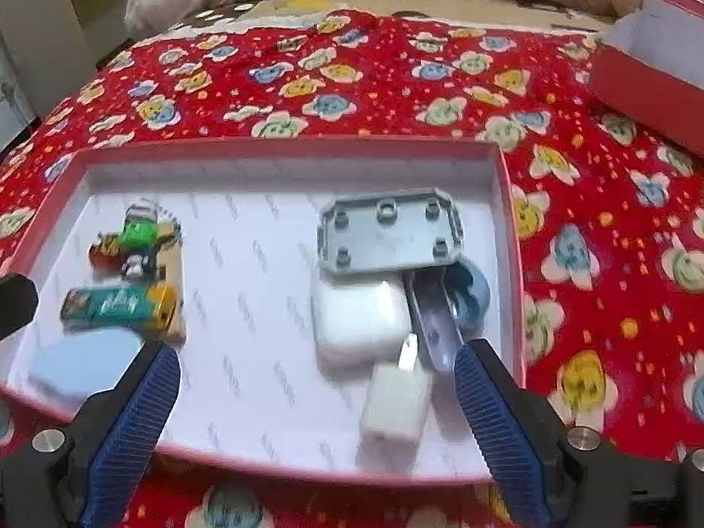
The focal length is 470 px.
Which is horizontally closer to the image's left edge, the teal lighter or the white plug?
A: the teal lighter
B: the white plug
A
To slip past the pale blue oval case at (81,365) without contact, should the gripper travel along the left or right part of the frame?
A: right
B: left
A
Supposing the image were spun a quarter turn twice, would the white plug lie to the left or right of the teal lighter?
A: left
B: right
A
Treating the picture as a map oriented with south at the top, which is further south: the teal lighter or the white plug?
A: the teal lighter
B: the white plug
A
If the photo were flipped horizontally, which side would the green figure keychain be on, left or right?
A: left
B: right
B
